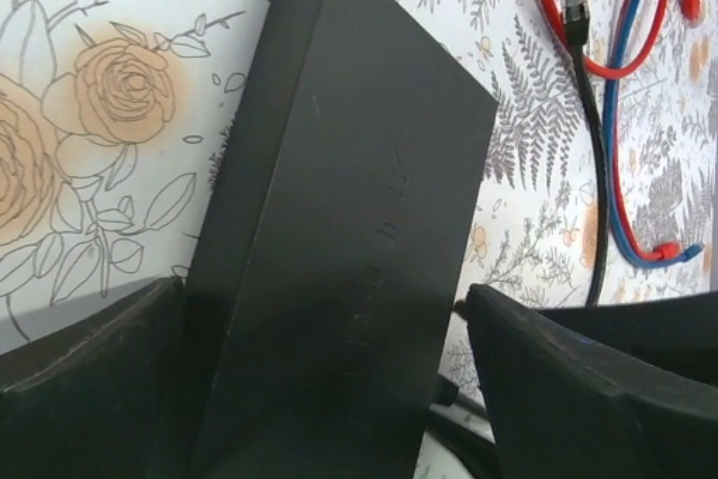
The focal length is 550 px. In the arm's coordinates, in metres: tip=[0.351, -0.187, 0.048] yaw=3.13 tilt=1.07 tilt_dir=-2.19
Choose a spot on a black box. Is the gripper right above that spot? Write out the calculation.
Black box: pixel (324, 276)
Where the gripper would land: (312, 293)
Offset right in the image ≈ 0.005 m
Offset up in the image ≈ 0.004 m
Image right, in the arm's axes = (cos(yaw), sin(yaw)) = (cos(3.13), sin(3.13)) = (-1.000, 0.012)
Image up, in the arm's axes = (-sin(yaw), cos(yaw)) = (-0.012, -1.000)
Move = offset right × image right + offset up × image up = 0.005 × (-1.000, 0.012) + 0.004 × (-0.012, -1.000) = (-0.005, -0.004) m
Goal = tip + move = (0.351, -0.187) + (-0.005, -0.004) = (0.346, -0.191) m
Length of the move = √((-0.005)² + (-0.004)²) = 0.006 m
Lined up (within 0.02 m)? 0.006 < 0.02, so yes
